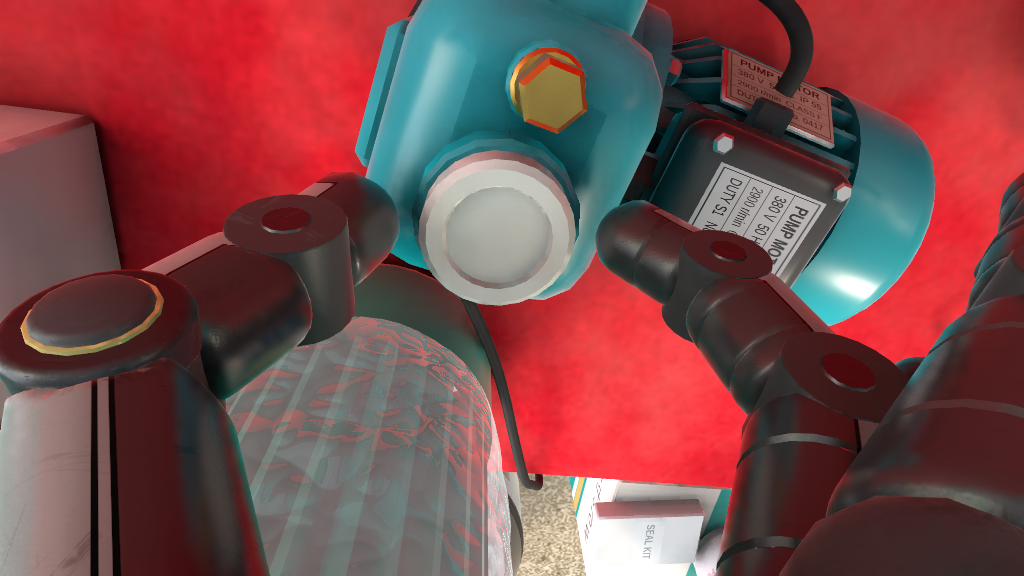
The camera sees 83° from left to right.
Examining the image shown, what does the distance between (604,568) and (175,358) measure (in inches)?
25.53

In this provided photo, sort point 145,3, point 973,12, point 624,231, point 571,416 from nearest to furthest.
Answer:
point 624,231
point 145,3
point 973,12
point 571,416

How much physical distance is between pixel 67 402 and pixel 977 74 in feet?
1.582

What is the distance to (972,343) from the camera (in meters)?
0.070

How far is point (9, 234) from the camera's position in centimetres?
29.5

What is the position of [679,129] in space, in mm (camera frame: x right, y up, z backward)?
(65, 61, -222)

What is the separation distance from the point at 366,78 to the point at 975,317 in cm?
33.9

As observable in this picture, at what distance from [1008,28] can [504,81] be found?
38.0cm

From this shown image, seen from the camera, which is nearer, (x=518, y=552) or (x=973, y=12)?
(x=973, y=12)

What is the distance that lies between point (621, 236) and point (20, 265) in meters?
0.328

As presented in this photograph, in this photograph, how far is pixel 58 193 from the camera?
0.328m

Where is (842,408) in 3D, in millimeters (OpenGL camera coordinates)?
(56, -20, -97)

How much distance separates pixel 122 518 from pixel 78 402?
0.022 m

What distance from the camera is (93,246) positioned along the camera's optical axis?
1.196 feet

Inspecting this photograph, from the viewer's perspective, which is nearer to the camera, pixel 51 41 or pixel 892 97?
pixel 51 41

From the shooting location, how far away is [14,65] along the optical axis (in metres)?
0.339

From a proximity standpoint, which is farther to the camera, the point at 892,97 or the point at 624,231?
the point at 892,97

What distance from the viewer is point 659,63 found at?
0.790ft

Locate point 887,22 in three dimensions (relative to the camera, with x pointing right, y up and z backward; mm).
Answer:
(228, 161, -349)

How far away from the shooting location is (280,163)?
14.66 inches

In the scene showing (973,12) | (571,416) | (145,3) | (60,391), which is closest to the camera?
(60,391)

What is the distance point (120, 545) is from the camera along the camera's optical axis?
2.52 inches

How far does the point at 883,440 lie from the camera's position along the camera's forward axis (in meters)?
0.060
